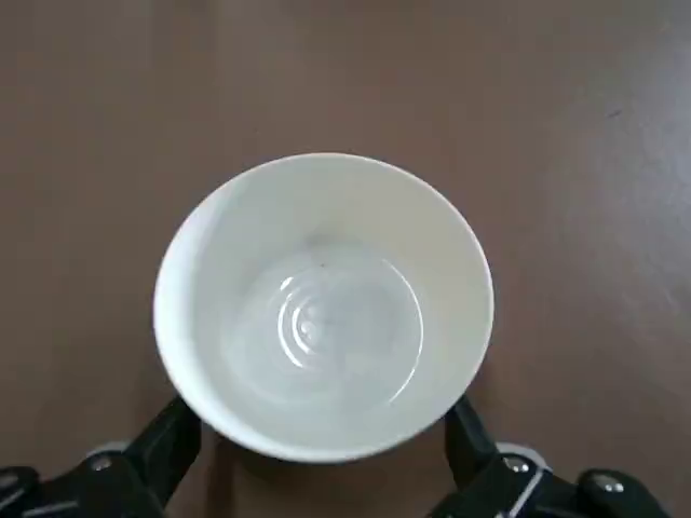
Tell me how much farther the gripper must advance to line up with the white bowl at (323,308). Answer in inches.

Roughly 1.3 in.

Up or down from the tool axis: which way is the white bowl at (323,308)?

Up.

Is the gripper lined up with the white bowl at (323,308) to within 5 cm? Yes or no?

Yes.

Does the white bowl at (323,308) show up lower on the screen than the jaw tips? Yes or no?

No.

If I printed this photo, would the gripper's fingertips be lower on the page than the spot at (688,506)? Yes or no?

No.

